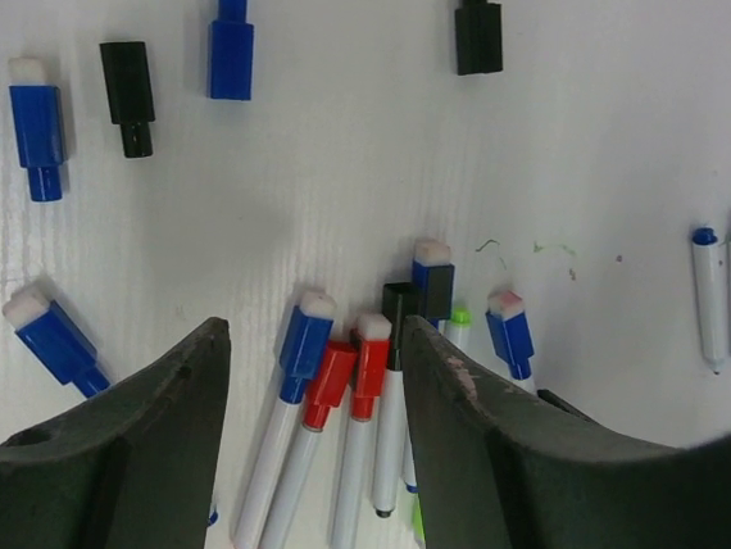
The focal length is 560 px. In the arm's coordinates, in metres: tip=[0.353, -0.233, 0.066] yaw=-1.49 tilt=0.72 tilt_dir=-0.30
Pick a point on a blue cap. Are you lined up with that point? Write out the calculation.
Blue cap: pixel (231, 31)
Going straight down, the gripper lands at: (268, 276)
Offset right in the picture ≈ -0.013 m
Offset up in the picture ≈ 0.080 m
Picture right, in the arm's axes = (cos(yaw), sin(yaw)) = (cos(-1.49), sin(-1.49)) = (0.081, -0.997)
Picture up, in the arm's axes = (-sin(yaw), cos(yaw)) = (0.997, 0.081)
Move = offset right × picture right + offset up × picture up = -0.013 × (0.081, -0.997) + 0.080 × (0.997, 0.081) = (0.079, 0.019) m
Goal = tip + move = (0.353, -0.233) + (0.079, 0.019) = (0.432, -0.214) m
Distance to move = √(0.079² + 0.019²) = 0.081 m
Lined up (within 0.02 m)? 0.081 ≥ 0.02, so no
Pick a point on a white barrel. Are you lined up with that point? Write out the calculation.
White barrel: pixel (359, 429)
Going straight down, the gripper lands at: (268, 276)
Offset right in the picture ≈ 0.035 m
Offset up in the picture ≈ -0.066 m
Picture right, in the arm's axes = (cos(yaw), sin(yaw)) = (cos(-1.49), sin(-1.49)) = (0.081, -0.997)
Picture up, in the arm's axes = (-sin(yaw), cos(yaw)) = (0.997, 0.081)
Move = offset right × picture right + offset up × picture up = 0.035 × (0.081, -0.997) + (-0.066) × (0.997, 0.081) = (-0.063, -0.040) m
Goal = tip + move = (0.353, -0.233) + (-0.063, -0.040) = (0.290, -0.273) m
Distance to move = √((-0.063)² + (-0.040)²) = 0.075 m
Lined up (within 0.02 m)? 0.075 ≥ 0.02, so no
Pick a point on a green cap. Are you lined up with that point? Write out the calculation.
Green cap: pixel (462, 317)
Going straight down, the gripper lands at: (268, 276)
Offset right in the picture ≈ 0.078 m
Offset up in the picture ≈ -0.023 m
Picture right, in the arm's axes = (cos(yaw), sin(yaw)) = (cos(-1.49), sin(-1.49)) = (0.081, -0.997)
Picture up, in the arm's axes = (-sin(yaw), cos(yaw)) = (0.997, 0.081)
Move = offset right × picture right + offset up × picture up = 0.078 × (0.081, -0.997) + (-0.023) × (0.997, 0.081) = (-0.017, -0.080) m
Goal = tip + move = (0.353, -0.233) + (-0.017, -0.080) = (0.336, -0.313) m
Distance to move = √((-0.017)² + (-0.080)²) = 0.082 m
Lined up (within 0.02 m)? 0.082 ≥ 0.02, so no
